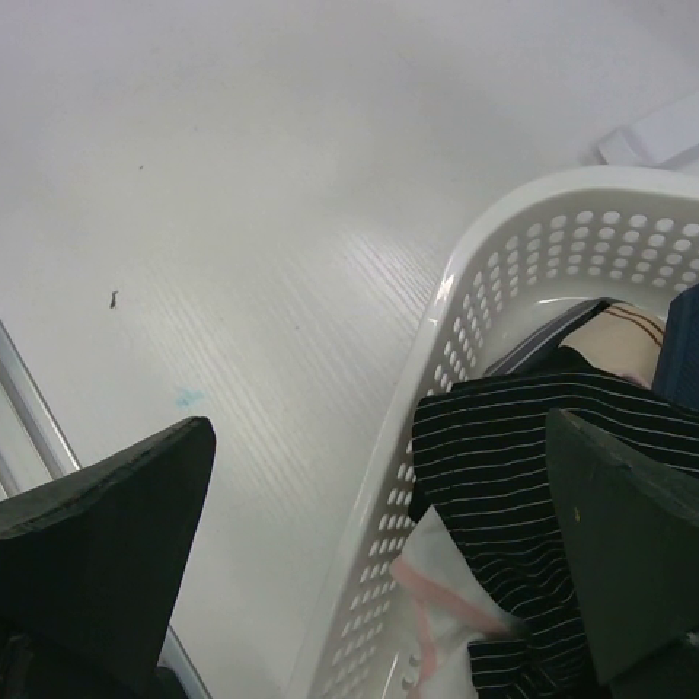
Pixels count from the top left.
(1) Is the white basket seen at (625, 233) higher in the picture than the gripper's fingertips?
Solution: yes
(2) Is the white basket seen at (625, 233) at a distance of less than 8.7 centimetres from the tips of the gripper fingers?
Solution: no
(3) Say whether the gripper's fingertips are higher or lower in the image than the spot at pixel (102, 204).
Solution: lower
